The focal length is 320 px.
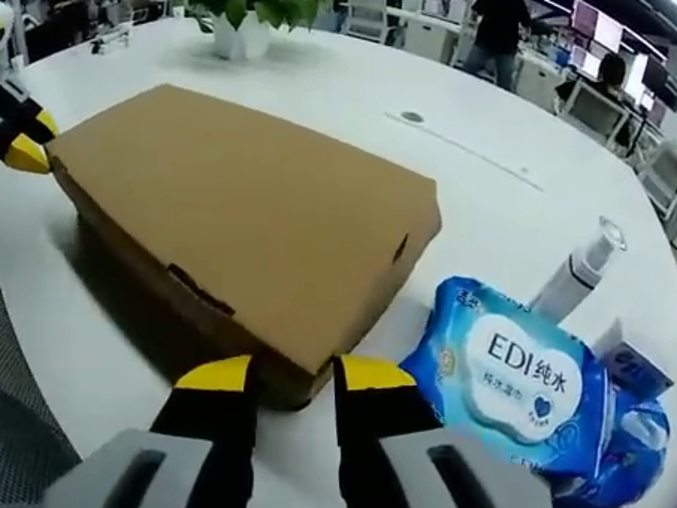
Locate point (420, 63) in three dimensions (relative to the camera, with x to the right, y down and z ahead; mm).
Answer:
(274, -571, 818)

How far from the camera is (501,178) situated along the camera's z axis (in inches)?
16.21

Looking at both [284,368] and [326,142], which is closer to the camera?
[284,368]

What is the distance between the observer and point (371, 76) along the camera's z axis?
2.073ft

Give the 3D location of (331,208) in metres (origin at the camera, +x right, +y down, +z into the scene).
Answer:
(-0.004, -0.025, 0.169)

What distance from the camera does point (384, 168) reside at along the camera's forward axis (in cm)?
20.4

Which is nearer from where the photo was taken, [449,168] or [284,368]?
[284,368]

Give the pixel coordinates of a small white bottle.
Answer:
(579, 268)

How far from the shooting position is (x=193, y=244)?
0.140 meters

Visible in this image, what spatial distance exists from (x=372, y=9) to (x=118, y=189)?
3473 millimetres

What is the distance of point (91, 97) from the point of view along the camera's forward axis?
44.0 cm

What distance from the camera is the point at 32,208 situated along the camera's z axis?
235mm

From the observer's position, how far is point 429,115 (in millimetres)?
521

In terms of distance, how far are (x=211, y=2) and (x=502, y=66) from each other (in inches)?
101.26

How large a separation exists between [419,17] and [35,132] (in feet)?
11.564

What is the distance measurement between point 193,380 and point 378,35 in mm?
3514

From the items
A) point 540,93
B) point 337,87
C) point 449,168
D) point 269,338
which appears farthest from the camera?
point 540,93

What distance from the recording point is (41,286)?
0.610 feet
